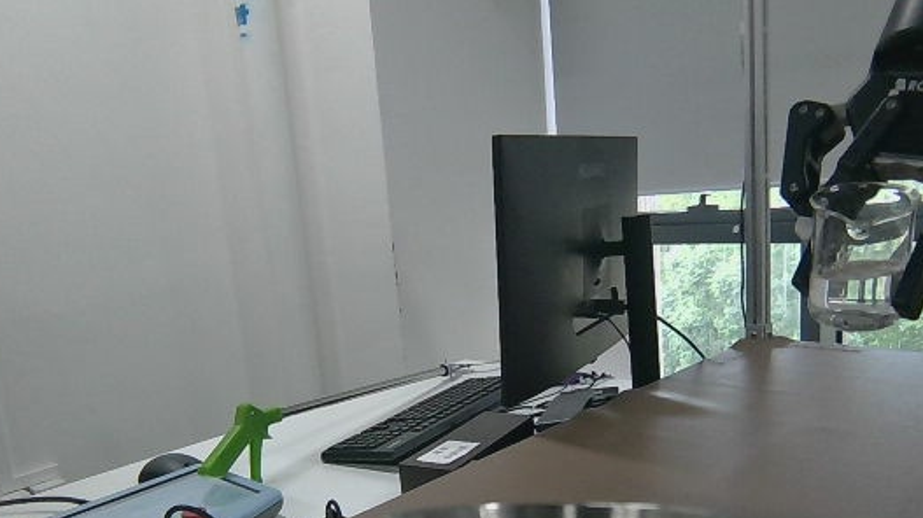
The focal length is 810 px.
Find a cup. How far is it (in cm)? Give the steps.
Location: (860, 217)
Opposite edges: (859, 330), (864, 183)
Size in the image = sqrt((864 - 859)^2 + (330 - 183)^2) = 147 px
True size: about 7.1 cm
Depth = focal length * true size / size in the image = 810 * 7.1 / 147 = 39.1 cm
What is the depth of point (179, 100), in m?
2.56
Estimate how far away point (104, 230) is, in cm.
244.1
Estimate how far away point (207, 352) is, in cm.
271.4
